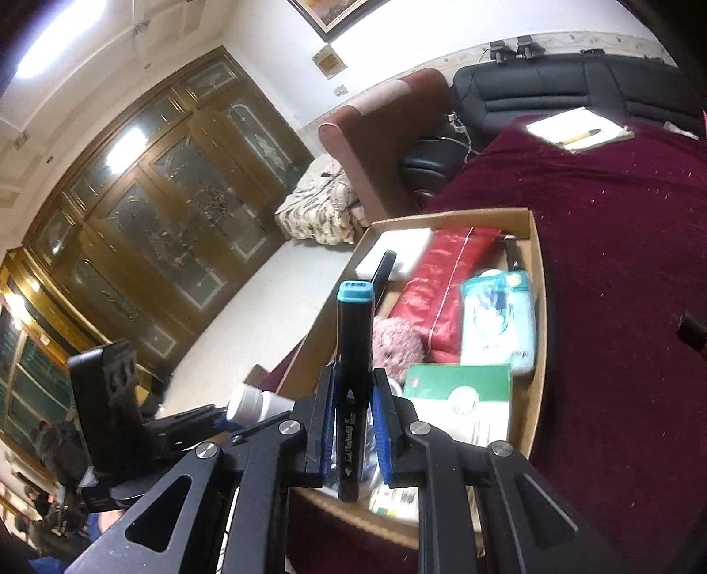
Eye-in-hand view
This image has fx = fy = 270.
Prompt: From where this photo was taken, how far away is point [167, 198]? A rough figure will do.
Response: 2.2 meters

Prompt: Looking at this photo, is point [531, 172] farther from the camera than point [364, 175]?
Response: No

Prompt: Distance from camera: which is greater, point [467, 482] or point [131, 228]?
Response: Point [131, 228]

